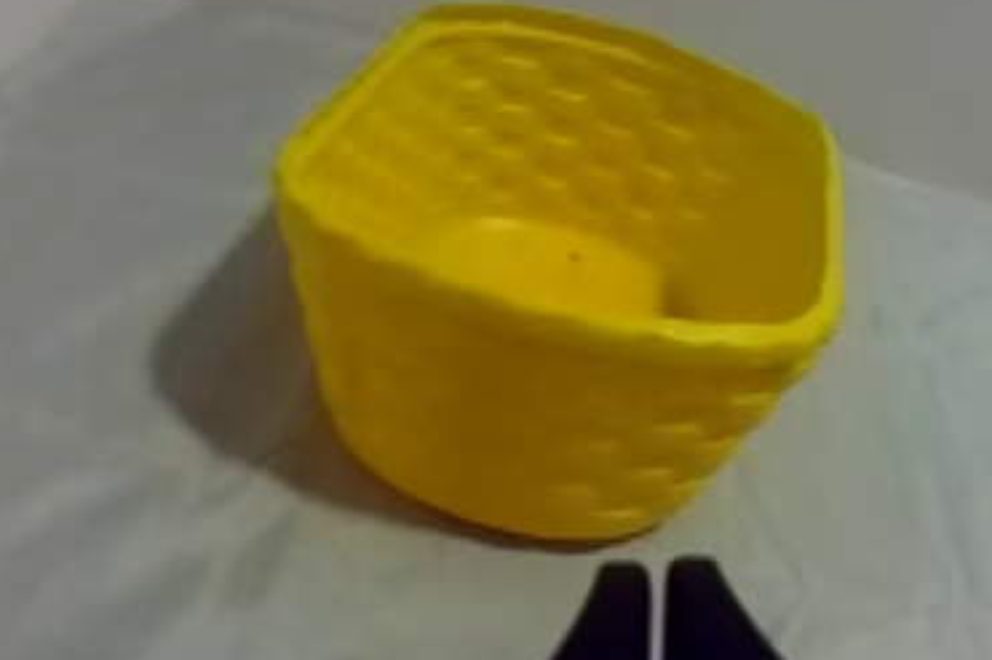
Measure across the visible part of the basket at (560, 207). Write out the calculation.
Real size ≈ 17.4 cm
Edge pixels: (278, 208), (823, 344)
Size in pixels = √((823 - 278)² + (344 - 208)²) = 562 px
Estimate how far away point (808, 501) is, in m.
0.428
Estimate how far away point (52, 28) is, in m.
0.554
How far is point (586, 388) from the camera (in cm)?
30.7
